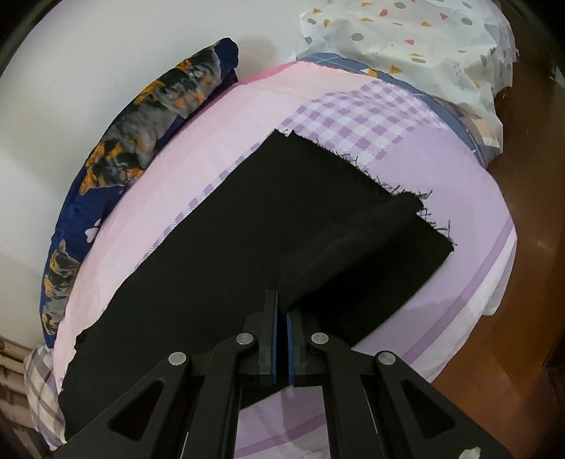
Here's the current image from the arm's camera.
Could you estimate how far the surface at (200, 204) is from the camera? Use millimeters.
236 millimeters
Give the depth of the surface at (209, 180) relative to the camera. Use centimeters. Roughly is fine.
25 centimeters
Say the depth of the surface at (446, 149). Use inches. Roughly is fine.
6 inches
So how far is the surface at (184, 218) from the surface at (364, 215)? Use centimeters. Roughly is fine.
20 centimeters
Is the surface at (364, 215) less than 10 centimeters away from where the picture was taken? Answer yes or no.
no
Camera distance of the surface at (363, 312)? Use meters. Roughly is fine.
0.12 meters
